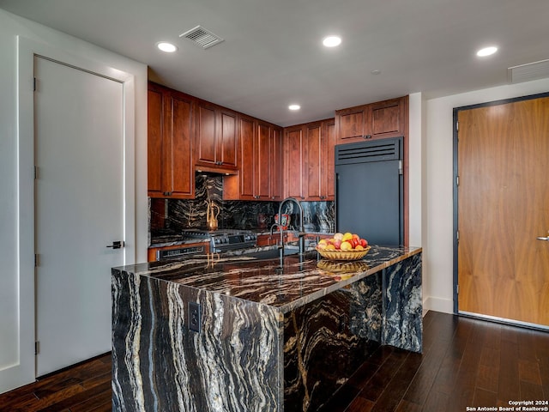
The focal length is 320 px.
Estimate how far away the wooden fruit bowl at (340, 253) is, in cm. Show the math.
Edge pixels: (316, 250), (370, 248)
True size ≈ 33.2 cm
Apparent size = √((370 − 316)² + (250 − 248)²) = 54 px
Depth = focal length × true size / apparent size = 320 × 33.2 / 54 = 196.7 cm
